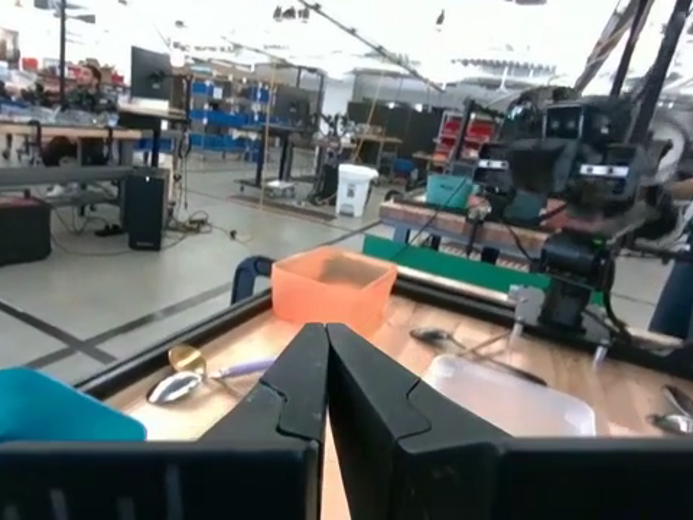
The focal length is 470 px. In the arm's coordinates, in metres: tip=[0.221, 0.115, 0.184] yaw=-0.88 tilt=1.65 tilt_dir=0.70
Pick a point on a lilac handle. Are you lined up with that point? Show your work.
Lilac handle: at (244, 369)
Where the gripper would land if it went straight down: below the picture
Offset right in the picture ~ -0.028 m
Offset up in the picture ~ 0.333 m
Picture right, in the arm's axes = (cos(yaw), sin(yaw)) = (cos(-0.88), sin(-0.88)) = (0.637, -0.771)
Picture up, in the arm's axes = (-sin(yaw), cos(yaw)) = (0.771, 0.637)
Move = offset right * picture right + offset up * picture up = -0.028 * (0.637, -0.771) + 0.333 * (0.771, 0.637) = (0.239, 0.234) m
Goal = tip + move = (0.221, 0.115) + (0.239, 0.234) = (0.460, 0.349) m
Distance to move = sqrt(0.239**2 + 0.234**2) = 0.334 m
Lined up (within 0.02 m)? 0.334 >= 0.02, so no
